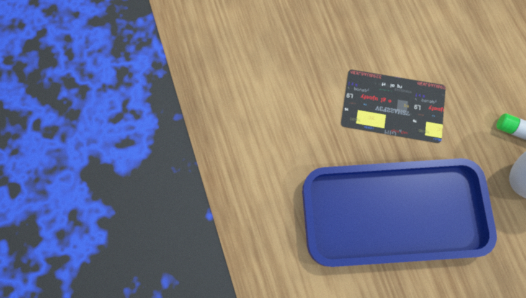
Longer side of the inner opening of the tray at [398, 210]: 13cm
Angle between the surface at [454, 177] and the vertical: 90 degrees
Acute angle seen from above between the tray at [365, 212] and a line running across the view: 4 degrees
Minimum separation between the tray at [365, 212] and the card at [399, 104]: 2cm
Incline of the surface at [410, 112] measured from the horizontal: 0 degrees
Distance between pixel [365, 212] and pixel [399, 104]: 10cm
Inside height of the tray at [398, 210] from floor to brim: 1cm
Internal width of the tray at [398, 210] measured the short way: 7cm
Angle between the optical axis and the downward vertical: 15 degrees
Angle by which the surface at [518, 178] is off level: 81 degrees
